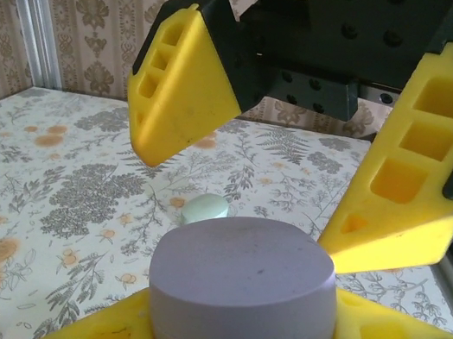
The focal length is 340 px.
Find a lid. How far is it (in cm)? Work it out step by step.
Position in the image: (240, 283)
Endpoints: (149, 283), (334, 283)
Span in pixels = 334 − 149 = 185 px
True span ≈ 3.4 cm
Distance from the camera = focal length × true span ÷ span in pixels = 340 × 3.4 ÷ 185 = 6.2 cm
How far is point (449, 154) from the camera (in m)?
0.078
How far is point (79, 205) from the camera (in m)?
0.390
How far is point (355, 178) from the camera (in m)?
0.088
